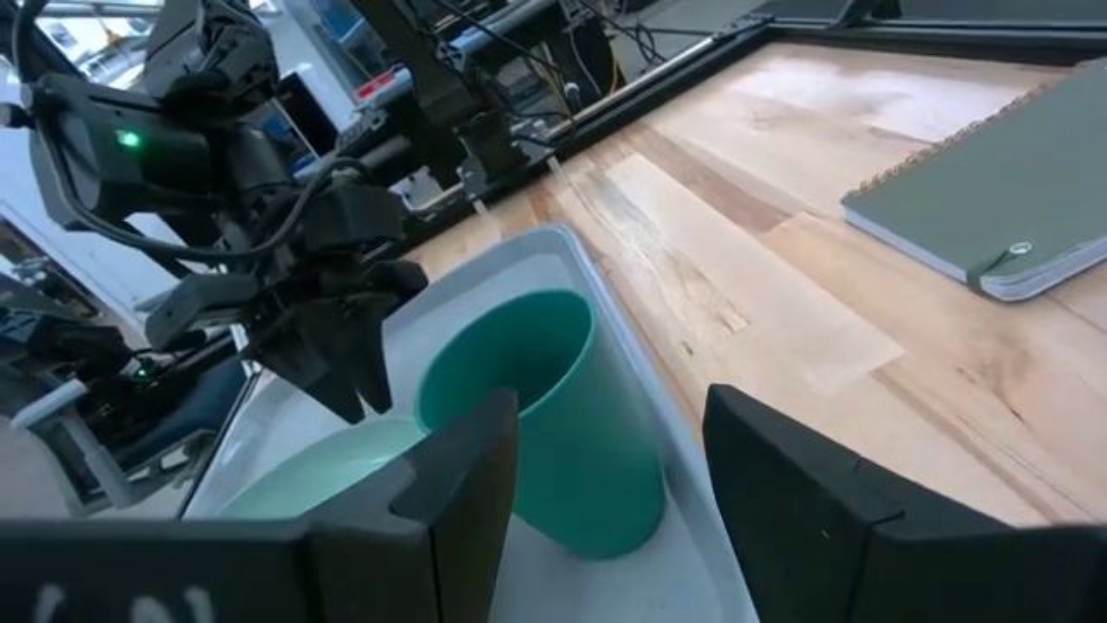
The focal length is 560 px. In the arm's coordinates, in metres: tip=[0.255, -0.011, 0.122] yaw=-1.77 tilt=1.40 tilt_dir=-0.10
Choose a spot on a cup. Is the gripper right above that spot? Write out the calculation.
Cup: pixel (528, 348)
Going straight down, the gripper lands: below the picture
Gap right in the picture ≈ -0.061 m
Gap up in the picture ≈ 0.131 m
Picture right, in the arm's axes = (cos(yaw), sin(yaw)) = (cos(-1.77), sin(-1.77)) = (-0.198, -0.980)
Picture up, in the arm's axes = (-sin(yaw), cos(yaw)) = (0.980, -0.198)
Move = gap right × picture right + gap up × picture up = -0.061 × (-0.198, -0.980) + 0.131 × (0.980, -0.198) = (0.140, 0.034) m
New position = tip + move = (0.255, -0.011) + (0.140, 0.034) = (0.395, 0.023) m
Length of the move = √(0.140² + 0.034²) = 0.144 m
Lined up (within 0.02 m)? 0.144 ≥ 0.02, so no
